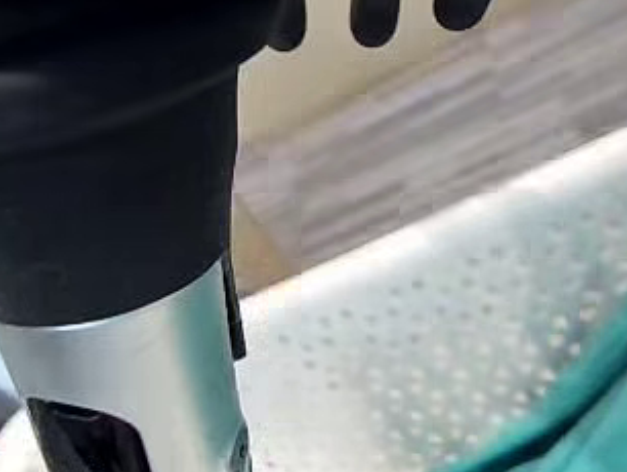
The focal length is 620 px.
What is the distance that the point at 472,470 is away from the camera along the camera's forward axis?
25.4 cm

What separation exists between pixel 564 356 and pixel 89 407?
0.724 feet

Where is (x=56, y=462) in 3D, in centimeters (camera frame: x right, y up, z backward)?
(-2.9, -2.5, -7.1)

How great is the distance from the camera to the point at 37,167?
0.049 meters

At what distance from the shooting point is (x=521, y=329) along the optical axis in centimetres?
24.5

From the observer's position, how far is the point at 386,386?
265 mm

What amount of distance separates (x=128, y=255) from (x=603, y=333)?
0.213 metres

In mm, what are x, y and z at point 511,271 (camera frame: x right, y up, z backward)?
(72, -12, -232)

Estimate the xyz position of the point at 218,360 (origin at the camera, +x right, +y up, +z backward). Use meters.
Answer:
(-0.011, -0.014, -0.070)

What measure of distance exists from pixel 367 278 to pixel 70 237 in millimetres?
189

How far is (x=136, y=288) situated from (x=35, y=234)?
1.1 cm

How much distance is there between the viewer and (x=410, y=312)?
24.4cm

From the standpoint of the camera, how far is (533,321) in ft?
0.793

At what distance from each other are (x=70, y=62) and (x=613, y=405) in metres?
0.202

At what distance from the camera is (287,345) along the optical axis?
0.256m

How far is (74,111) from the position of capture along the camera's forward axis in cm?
4.5

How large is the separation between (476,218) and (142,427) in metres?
0.174

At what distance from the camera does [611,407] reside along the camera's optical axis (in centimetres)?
20.1
